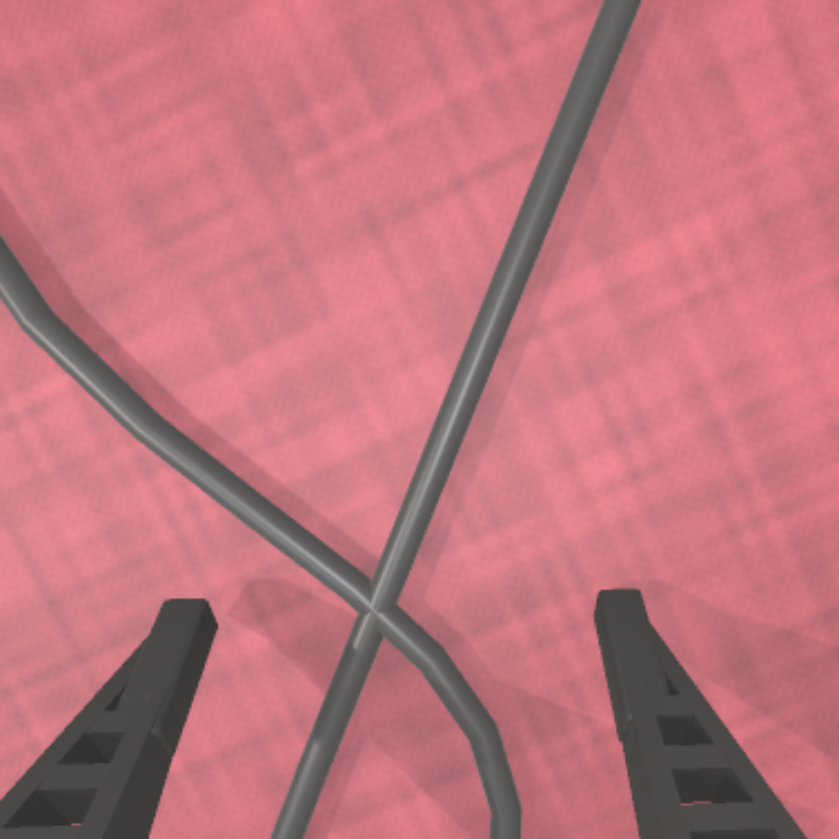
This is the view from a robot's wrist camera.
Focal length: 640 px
### Check whether the end effector's approach axis comes within 4.1 centimeters of point (719, 377).
No.

### Fingertips to point (377, 332): how far? Answer in a sentence.
The fingertips are 4.7 centimeters from point (377, 332).

### To grab point (755, 21), do I steer left or right? Tell me briefly.
Right, no doubt.

### Moving forward 2 centimeters along where it's aimed, does the hand stay short of point (755, 21)?
Yes.

### how far forward along the gripper's pointing direction is point (719, 377) relative to the finger tips
Tell me briefly.
About 2.3 centimeters.

